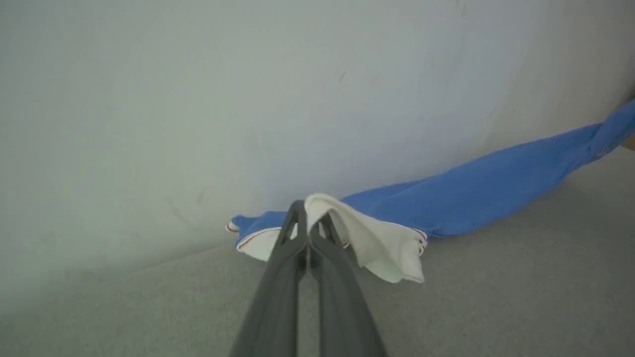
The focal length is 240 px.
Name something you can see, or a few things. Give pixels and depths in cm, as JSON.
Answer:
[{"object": "pale wall", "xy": [198, 99], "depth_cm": 27.0}]

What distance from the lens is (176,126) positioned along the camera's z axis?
10.93 inches

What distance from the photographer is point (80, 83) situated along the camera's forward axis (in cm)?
22.2

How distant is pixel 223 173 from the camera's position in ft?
1.094

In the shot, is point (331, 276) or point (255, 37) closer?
point (331, 276)

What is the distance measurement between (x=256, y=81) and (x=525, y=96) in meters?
0.525

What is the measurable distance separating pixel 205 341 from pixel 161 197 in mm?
222

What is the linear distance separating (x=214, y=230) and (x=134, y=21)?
0.279 metres

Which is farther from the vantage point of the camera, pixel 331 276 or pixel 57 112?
pixel 57 112

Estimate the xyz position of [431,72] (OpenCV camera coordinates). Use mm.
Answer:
(172, -177, 359)

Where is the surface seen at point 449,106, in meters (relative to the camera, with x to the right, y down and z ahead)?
(0.227, -0.143, 0.411)

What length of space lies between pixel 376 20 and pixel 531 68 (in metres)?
0.353

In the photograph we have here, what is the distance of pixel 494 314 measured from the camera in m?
0.182

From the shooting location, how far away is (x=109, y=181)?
28.5cm

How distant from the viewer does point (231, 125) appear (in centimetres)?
30.0

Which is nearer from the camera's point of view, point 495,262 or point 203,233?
point 495,262

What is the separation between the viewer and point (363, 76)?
12.74 inches

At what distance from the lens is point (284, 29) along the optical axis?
0.854 feet
